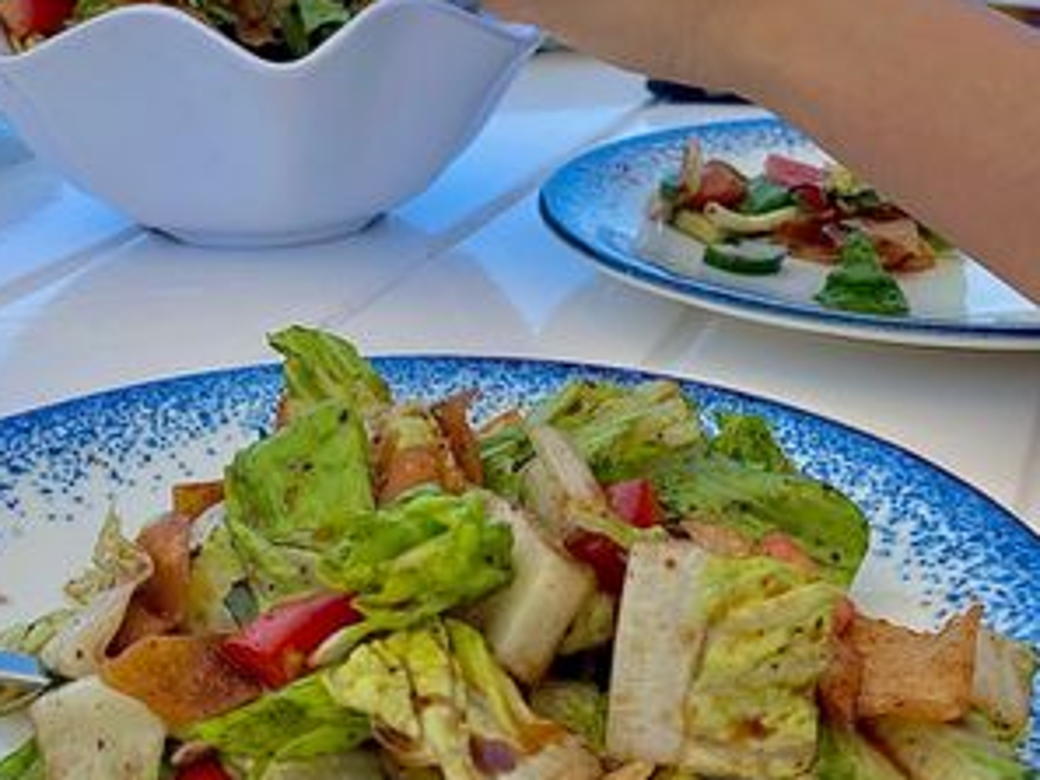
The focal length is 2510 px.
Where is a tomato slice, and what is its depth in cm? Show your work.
Pixel: (288, 638)
Endpoints: (229, 662), (351, 599)
Size in pixels = sqrt((351 - 229)**2 + (662 - 599)**2) = 137 px
Actual size ~ 2.9 cm
Distance = focal length * actual size / size in pixels = 2510 * 2.9 / 137 = 53.1 cm
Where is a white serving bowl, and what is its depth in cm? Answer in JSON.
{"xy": [243, 110], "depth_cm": 84.9}
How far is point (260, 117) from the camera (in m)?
0.851
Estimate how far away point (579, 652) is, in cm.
54.1
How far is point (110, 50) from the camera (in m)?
0.839
